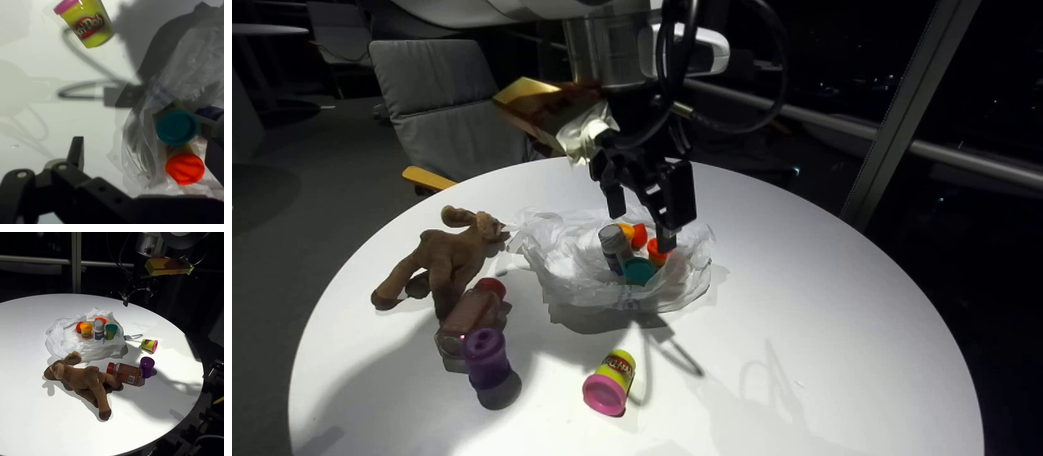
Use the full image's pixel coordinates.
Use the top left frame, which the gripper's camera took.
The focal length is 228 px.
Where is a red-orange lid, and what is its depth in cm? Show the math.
Location: (185, 169)
Edges: (171, 154), (198, 180)
Size in the image = sqrt((198 - 171)^2 + (180 - 154)^2) = 37 px
Physical size: about 5.2 cm
Distance from the camera = focal length * physical size / size in the image = 228 * 5.2 / 37 = 32.0 cm
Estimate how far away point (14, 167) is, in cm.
40.8
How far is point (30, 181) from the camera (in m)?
0.103
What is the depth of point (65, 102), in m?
0.340
